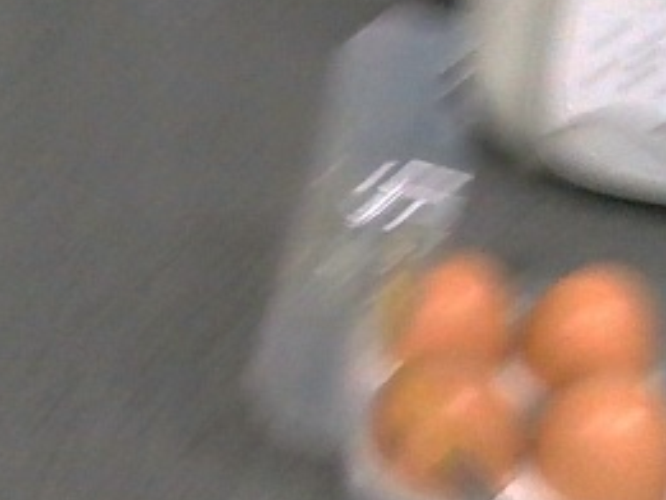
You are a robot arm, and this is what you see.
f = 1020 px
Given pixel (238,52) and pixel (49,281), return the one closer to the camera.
pixel (49,281)
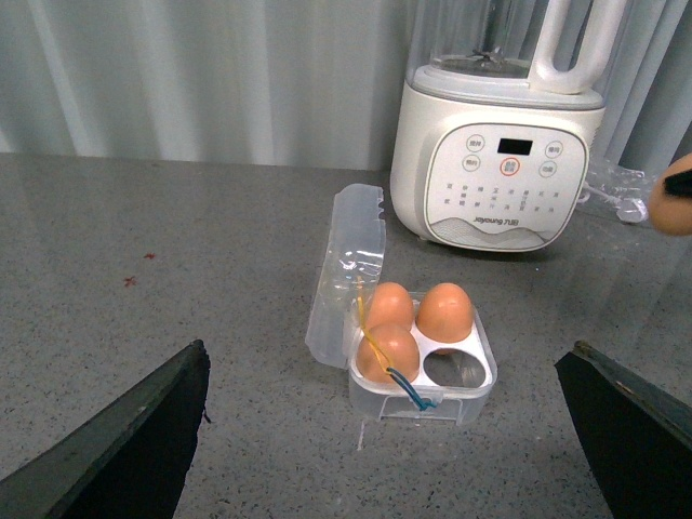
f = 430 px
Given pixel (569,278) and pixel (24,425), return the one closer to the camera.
pixel (24,425)
